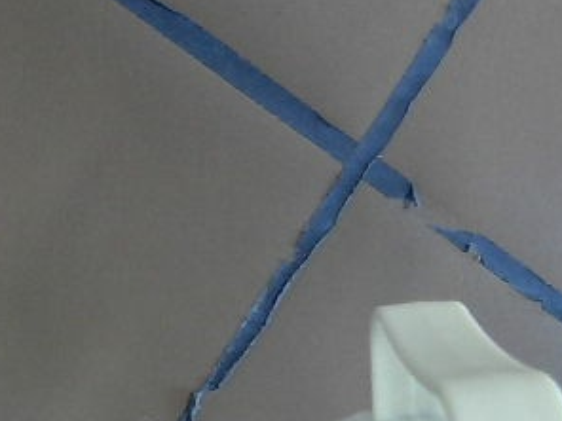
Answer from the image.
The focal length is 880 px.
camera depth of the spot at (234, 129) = 32.2 cm
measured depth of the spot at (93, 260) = 31.1 cm
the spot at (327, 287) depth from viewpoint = 34.0 cm
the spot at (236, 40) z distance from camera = 31.8 cm
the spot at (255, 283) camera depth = 33.1 cm
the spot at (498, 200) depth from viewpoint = 35.7 cm
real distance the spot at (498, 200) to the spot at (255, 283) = 10.3 cm
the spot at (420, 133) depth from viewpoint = 34.4 cm
